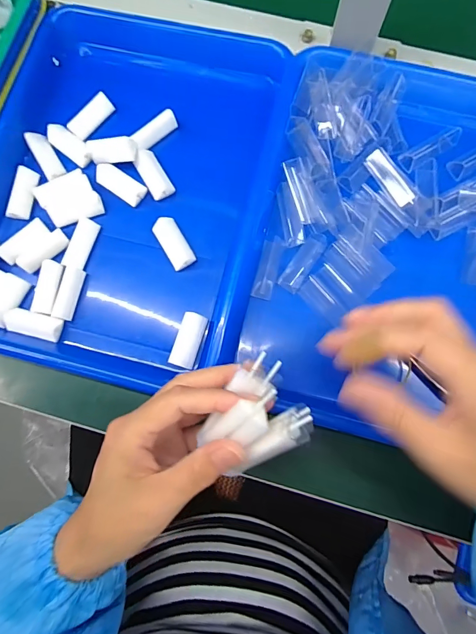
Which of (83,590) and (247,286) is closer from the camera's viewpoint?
(83,590)

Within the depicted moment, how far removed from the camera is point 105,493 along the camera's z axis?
0.725 ft

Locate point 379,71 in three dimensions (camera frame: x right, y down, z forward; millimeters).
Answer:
(127, -220, 331)

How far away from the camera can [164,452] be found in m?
0.26

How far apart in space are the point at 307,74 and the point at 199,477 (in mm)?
346

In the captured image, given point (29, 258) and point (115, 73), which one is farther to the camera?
point (115, 73)

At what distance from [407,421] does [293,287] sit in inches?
6.28

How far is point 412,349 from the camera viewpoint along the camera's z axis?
190mm

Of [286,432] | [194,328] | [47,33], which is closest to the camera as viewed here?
[286,432]

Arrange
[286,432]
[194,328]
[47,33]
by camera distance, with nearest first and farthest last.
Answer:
1. [286,432]
2. [194,328]
3. [47,33]

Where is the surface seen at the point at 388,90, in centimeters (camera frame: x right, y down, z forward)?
(13.5, -20.5, 33.4)

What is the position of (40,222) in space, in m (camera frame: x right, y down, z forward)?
(-0.179, -0.086, 0.336)

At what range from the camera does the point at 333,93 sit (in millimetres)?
337

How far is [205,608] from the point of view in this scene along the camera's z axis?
34.2cm

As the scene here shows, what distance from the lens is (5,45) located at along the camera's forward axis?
33.8 centimetres

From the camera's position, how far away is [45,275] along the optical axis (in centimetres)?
32.3

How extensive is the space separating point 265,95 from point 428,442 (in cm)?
31.5

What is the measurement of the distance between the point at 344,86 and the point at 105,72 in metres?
0.24

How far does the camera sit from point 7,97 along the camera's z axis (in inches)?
13.42

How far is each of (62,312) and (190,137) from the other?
20.1 cm

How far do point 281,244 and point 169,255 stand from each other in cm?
9.9

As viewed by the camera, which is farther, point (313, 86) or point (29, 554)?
point (313, 86)

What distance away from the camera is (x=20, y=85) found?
346 millimetres
